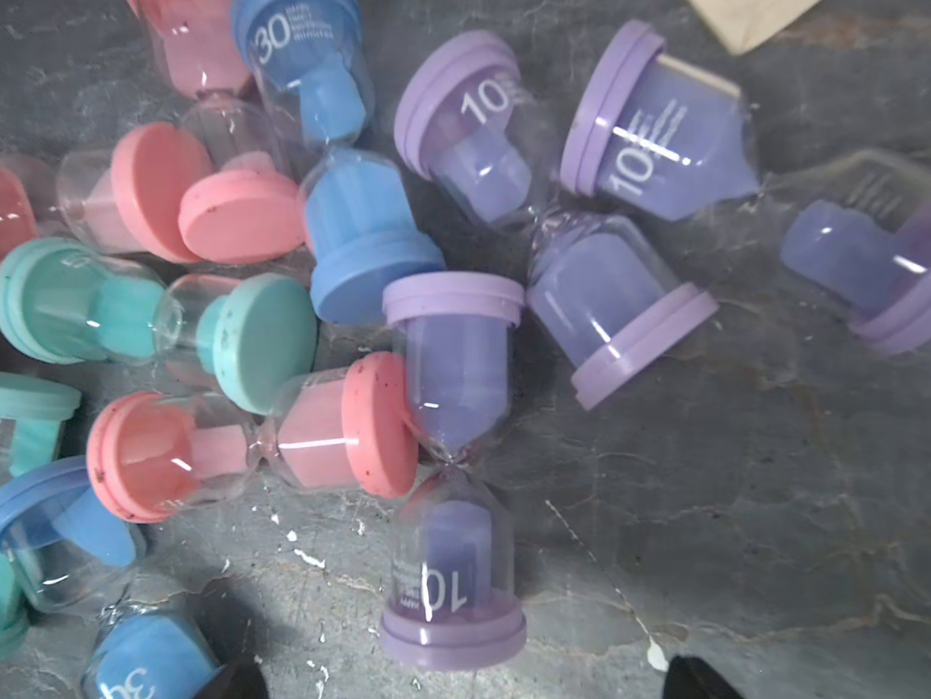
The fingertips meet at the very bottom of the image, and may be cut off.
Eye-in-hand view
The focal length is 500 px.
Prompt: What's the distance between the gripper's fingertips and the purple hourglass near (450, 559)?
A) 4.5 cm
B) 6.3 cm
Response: A)

